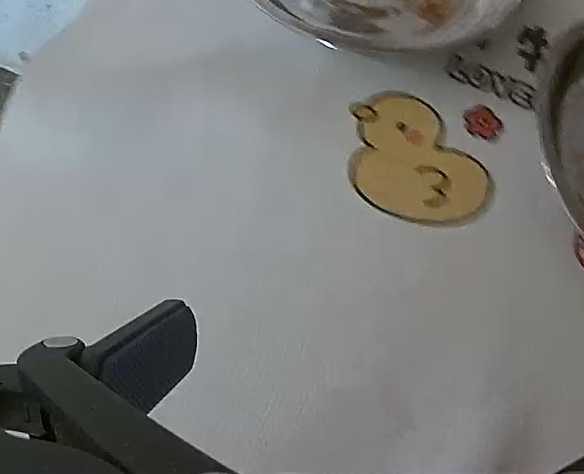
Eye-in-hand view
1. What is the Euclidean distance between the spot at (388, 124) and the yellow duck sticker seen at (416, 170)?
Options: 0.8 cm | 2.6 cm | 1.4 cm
2.6 cm
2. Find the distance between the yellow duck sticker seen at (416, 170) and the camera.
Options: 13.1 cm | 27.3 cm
27.3 cm
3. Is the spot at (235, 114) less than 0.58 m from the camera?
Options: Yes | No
Yes
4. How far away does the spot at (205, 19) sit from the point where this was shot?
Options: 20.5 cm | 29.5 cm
29.5 cm
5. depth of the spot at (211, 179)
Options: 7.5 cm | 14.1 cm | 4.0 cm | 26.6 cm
26.6 cm
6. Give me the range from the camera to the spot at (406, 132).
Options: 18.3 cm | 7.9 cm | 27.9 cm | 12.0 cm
27.9 cm
